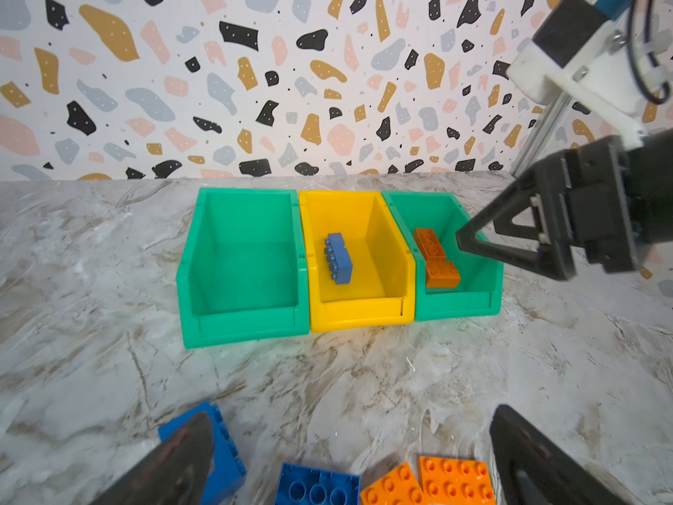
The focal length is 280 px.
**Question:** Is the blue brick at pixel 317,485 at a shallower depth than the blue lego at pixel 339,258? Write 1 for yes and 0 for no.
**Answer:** 1

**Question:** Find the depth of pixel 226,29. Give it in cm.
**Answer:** 42.6 cm

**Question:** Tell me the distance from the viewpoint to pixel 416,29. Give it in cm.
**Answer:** 49.0 cm

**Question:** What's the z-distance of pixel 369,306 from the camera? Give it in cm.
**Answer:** 30.7 cm

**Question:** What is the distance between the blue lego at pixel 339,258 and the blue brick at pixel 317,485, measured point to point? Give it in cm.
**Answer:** 22.5 cm

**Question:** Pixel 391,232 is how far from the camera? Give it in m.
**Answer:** 0.357 m

